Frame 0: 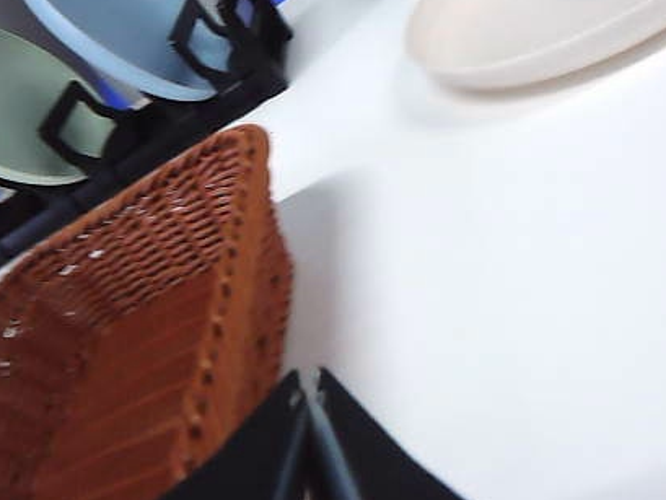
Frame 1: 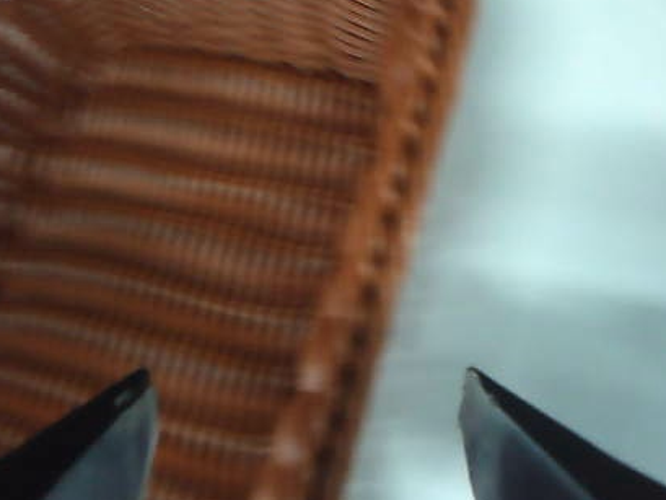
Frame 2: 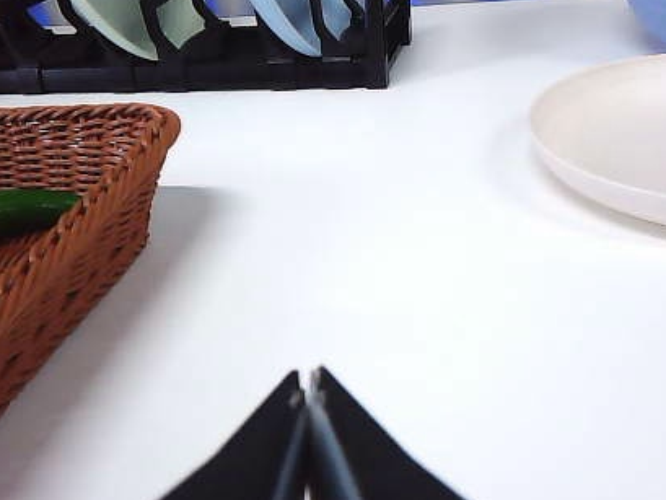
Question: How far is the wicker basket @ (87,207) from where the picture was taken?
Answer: About 0.300 m.

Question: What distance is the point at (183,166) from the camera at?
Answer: Roughly 0.484 m from the viewpoint.

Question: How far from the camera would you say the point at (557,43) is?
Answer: It's roughly 0.606 m from the lens.

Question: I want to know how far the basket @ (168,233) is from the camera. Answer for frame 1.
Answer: 0.276 m from the camera.

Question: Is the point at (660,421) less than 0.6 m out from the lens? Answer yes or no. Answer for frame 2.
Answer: yes

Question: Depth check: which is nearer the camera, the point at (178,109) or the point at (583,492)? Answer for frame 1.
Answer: The nearer one is the point at (583,492).

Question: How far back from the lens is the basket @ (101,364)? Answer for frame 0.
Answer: About 0.399 m from the camera.

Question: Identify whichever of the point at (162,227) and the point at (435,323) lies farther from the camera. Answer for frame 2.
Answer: The point at (162,227) is the farther one.

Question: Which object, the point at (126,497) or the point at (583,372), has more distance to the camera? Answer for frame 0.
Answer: Looks like the point at (126,497).

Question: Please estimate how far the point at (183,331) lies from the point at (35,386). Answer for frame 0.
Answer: ~0.086 m

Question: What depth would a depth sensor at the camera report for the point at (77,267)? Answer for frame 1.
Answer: The depth is 0.277 m.

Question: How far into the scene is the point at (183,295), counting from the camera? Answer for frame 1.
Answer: The depth is 0.270 m.

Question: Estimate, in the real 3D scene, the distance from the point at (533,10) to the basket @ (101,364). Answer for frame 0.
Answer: I'd say 0.309 m.

